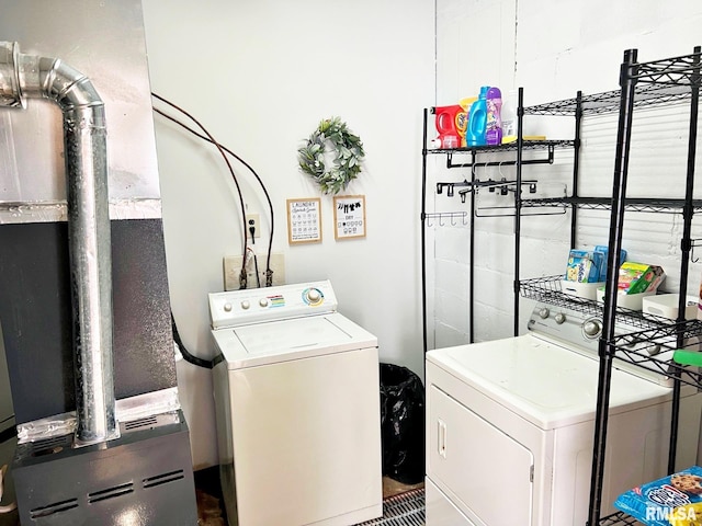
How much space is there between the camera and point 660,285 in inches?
66.0

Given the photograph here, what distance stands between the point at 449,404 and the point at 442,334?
4.07 ft

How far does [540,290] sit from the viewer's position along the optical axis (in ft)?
6.20

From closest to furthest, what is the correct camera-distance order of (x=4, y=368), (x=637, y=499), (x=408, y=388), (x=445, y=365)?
(x=637, y=499) → (x=445, y=365) → (x=4, y=368) → (x=408, y=388)

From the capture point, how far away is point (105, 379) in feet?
4.57

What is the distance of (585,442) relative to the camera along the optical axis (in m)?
1.36

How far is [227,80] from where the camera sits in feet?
7.89

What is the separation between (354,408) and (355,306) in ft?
2.59

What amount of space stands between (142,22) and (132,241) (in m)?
0.60

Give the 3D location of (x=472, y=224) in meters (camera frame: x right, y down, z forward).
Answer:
(0.58, -0.19, 2.50)

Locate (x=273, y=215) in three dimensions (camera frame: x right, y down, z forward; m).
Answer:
(-0.38, -0.23, 2.56)

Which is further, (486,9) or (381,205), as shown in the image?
(381,205)

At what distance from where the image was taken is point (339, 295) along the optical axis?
108 inches

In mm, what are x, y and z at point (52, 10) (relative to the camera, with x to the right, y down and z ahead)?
(-772, -653, 1358)

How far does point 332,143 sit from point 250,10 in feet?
2.30

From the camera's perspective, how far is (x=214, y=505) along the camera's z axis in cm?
237

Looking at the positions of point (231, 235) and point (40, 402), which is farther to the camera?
point (231, 235)

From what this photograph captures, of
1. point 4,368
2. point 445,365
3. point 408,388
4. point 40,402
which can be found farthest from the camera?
point 408,388

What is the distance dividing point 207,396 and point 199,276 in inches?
23.0

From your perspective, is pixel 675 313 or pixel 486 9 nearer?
pixel 675 313

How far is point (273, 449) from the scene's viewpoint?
78.2 inches

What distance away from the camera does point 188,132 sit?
2.36m

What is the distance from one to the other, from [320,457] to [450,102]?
5.96ft
